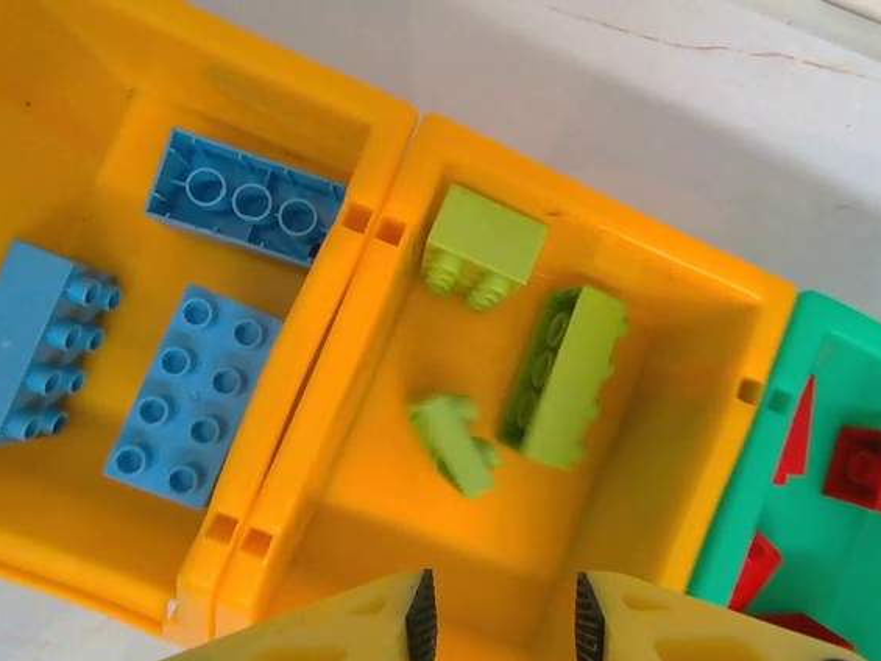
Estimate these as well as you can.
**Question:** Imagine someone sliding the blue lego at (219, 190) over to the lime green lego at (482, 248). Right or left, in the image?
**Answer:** Right

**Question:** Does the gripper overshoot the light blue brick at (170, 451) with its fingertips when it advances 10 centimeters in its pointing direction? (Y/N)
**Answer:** Y

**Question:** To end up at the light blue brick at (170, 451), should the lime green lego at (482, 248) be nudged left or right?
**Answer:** Left

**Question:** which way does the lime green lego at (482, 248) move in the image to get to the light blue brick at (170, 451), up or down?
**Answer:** Down

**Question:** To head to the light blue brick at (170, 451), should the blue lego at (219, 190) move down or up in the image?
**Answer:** Down

